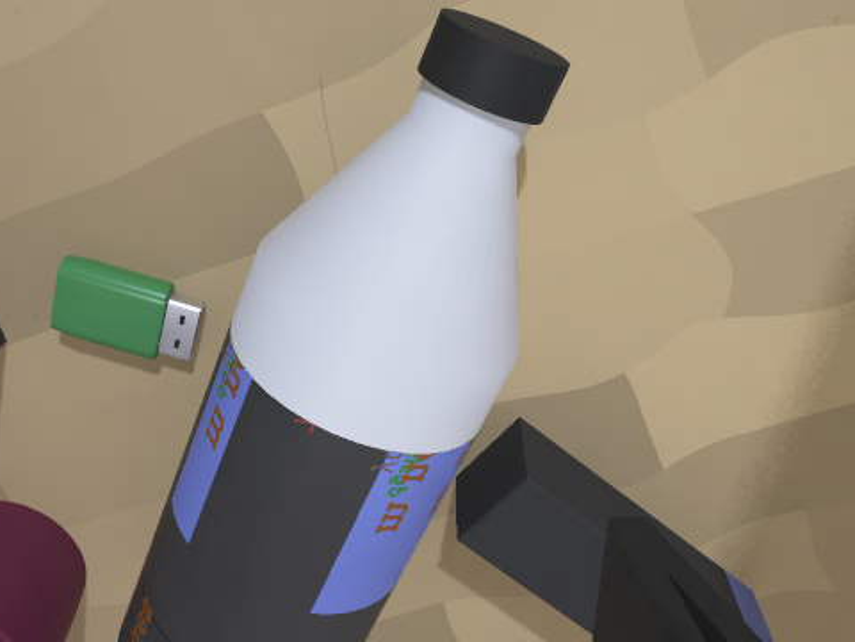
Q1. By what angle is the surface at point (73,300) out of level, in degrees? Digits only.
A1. 2

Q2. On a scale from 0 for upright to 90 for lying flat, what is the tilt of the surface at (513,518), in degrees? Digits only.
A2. 90

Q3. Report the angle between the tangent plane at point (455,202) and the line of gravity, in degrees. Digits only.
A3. 63

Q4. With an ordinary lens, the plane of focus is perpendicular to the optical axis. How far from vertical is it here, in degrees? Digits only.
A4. 64

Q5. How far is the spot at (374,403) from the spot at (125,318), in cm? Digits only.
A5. 9.6

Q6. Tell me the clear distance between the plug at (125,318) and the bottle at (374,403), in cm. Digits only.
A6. 1.6

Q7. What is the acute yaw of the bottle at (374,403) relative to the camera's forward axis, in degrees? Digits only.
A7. 21

